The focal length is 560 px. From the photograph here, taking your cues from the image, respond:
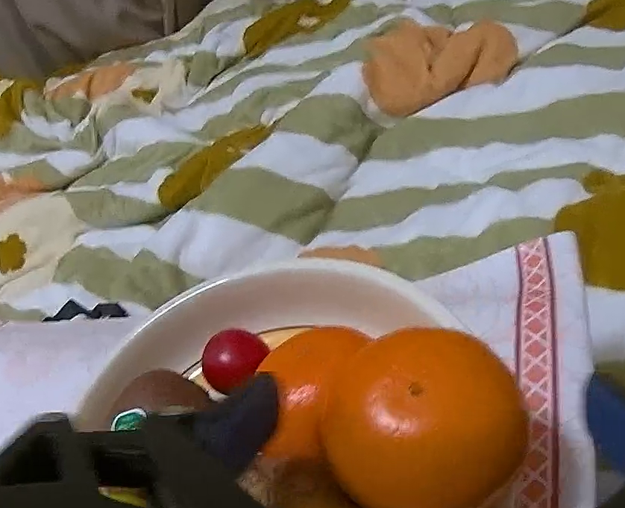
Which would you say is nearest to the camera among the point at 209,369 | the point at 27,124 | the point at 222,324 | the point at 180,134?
the point at 209,369

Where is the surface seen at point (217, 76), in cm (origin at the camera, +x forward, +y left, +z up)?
(104.6, 19.5, 34.2)

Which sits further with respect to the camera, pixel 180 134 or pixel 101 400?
pixel 180 134

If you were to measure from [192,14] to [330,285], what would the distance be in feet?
4.210

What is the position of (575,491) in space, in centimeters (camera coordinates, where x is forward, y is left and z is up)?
(16.2, -8.6, -8.2)

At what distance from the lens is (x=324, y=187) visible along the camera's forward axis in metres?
0.647

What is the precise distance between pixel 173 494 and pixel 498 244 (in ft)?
1.300

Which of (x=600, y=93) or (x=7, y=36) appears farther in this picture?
(x=7, y=36)

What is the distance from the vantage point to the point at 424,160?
644 millimetres

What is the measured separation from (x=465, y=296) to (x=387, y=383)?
135mm

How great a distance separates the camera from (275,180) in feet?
2.077

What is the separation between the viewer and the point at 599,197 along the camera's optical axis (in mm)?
408

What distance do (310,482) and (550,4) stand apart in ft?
2.705

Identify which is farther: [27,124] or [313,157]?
[27,124]

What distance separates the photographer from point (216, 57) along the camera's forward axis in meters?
1.039

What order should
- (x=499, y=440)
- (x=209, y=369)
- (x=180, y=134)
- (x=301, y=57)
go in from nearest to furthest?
(x=499, y=440)
(x=209, y=369)
(x=180, y=134)
(x=301, y=57)

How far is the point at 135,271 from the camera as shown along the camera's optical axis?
0.608 meters

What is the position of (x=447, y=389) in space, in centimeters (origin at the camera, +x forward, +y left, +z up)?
(13.7, -3.4, -3.5)

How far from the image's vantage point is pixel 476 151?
2.017ft

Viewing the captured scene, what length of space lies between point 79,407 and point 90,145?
2.748 feet

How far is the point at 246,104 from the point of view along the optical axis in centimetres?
85.5

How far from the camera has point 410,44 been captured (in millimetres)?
751

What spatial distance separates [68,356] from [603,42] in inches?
28.64
